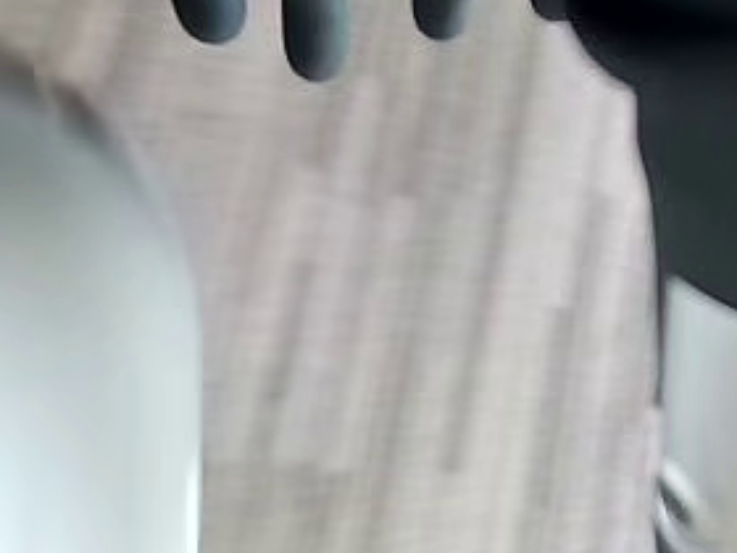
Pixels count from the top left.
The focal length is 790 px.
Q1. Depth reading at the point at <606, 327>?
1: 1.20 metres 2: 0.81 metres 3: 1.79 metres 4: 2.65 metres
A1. 2

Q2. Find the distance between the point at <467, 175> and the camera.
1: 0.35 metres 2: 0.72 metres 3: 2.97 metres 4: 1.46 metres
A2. 2

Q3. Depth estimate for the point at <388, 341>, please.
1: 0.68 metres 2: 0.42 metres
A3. 1

